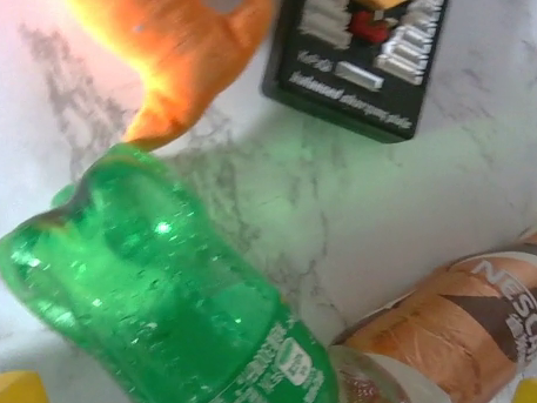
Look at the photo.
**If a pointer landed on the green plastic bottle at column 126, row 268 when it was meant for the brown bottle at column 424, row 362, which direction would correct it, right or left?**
right

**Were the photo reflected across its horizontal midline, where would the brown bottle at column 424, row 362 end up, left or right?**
right

